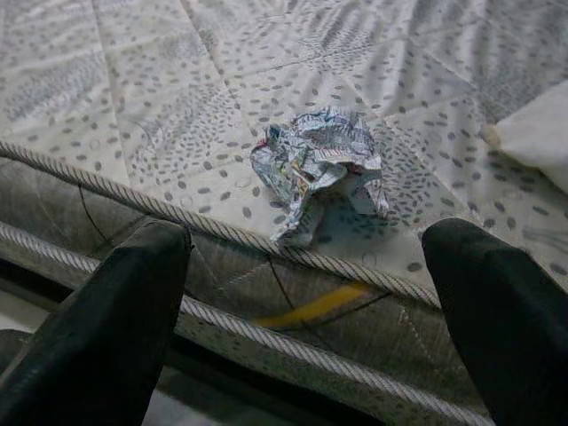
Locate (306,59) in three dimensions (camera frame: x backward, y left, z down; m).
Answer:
(-0.338, -0.023, -0.142)

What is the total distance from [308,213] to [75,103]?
0.784 feet

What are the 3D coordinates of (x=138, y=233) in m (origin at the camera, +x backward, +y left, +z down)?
(-0.086, 0.034, 0.005)

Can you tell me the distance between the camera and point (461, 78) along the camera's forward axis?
0.312 m

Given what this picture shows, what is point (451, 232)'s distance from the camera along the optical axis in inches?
3.54

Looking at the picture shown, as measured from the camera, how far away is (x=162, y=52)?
0.356 meters

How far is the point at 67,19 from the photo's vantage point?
410 mm

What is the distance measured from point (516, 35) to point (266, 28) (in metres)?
0.252

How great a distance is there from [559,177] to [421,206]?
0.079 metres

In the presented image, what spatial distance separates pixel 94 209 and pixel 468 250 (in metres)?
0.244

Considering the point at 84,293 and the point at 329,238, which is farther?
the point at 329,238

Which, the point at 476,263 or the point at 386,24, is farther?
the point at 386,24

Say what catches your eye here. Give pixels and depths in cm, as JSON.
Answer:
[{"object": "crumpled paper", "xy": [318, 169], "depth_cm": 19.0}]

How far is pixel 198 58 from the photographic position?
0.346 metres

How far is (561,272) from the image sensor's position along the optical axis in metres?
0.198

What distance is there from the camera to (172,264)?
3.41 inches

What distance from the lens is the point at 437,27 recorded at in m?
0.369

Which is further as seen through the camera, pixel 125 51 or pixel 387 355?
pixel 125 51
